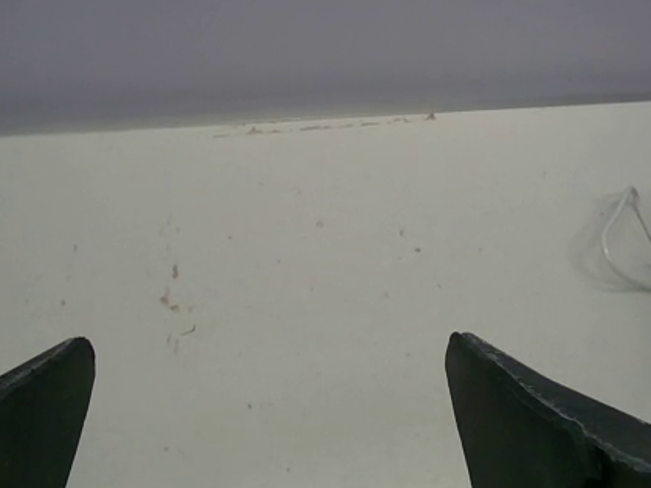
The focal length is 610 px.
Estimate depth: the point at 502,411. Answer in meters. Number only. 0.110
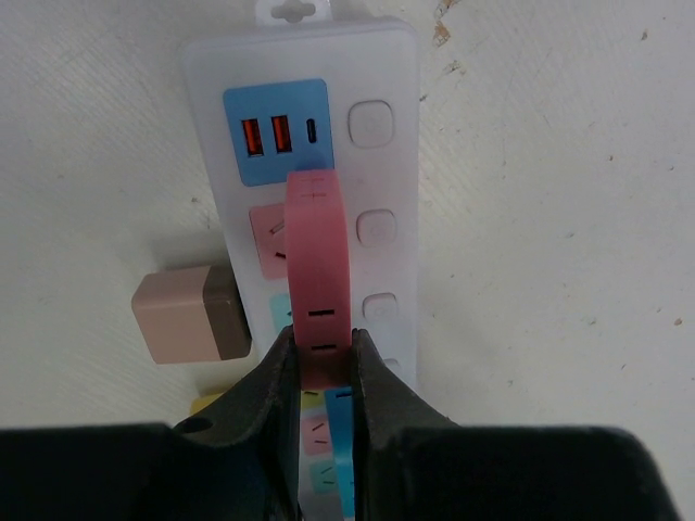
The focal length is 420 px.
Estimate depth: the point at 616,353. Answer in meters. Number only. 0.298
